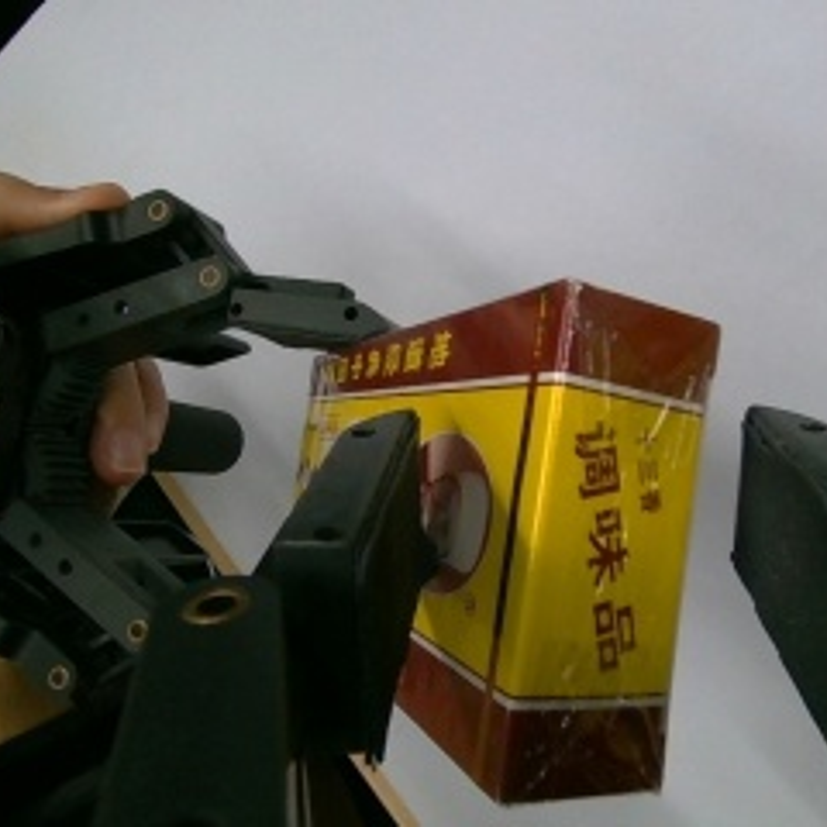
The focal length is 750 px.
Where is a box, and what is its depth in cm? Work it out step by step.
Position in the image: (532, 559)
Edge pixels: (462, 765), (524, 293)
Span in pixels = √((524 − 462)² + (765 − 293)²) = 476 px
True span ≈ 6.3 cm
Distance = focal length × true span ÷ span in pixels = 750 × 6.3 ÷ 476 = 9.9 cm
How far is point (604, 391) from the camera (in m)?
0.095
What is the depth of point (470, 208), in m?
0.325
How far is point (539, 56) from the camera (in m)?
0.335
